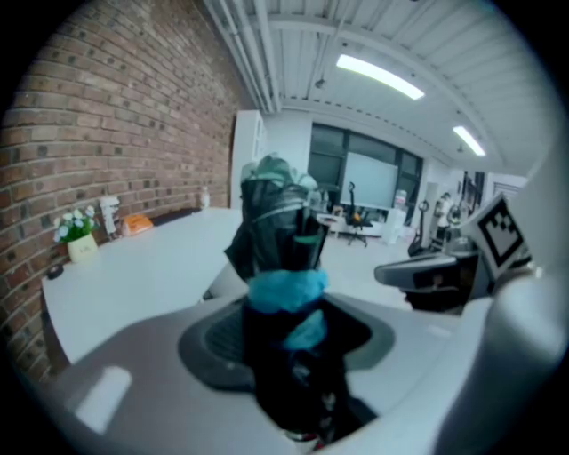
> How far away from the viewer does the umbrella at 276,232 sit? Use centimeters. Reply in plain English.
The umbrella at 276,232 has a depth from the camera of 10.0 centimeters.
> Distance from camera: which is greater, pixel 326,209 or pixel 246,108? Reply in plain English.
Of pixel 326,209 and pixel 246,108, the one sitting further away is pixel 326,209.
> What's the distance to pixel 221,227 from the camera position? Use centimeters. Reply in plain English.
The z-distance from the camera to pixel 221,227 is 68.9 centimeters.
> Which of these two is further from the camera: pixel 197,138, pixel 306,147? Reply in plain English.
Of pixel 197,138 and pixel 306,147, the one farther from the camera is pixel 306,147.
